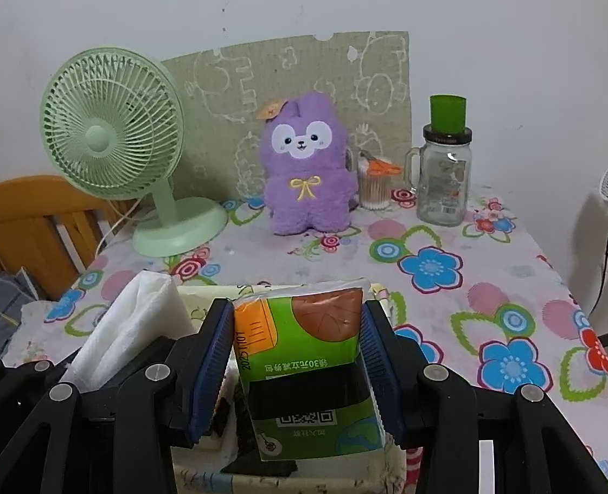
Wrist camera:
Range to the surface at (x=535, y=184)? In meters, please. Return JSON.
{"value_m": 0.563}
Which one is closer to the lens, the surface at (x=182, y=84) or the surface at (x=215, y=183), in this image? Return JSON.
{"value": "surface at (x=182, y=84)"}
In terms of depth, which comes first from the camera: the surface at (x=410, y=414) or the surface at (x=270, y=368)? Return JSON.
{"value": "surface at (x=410, y=414)"}
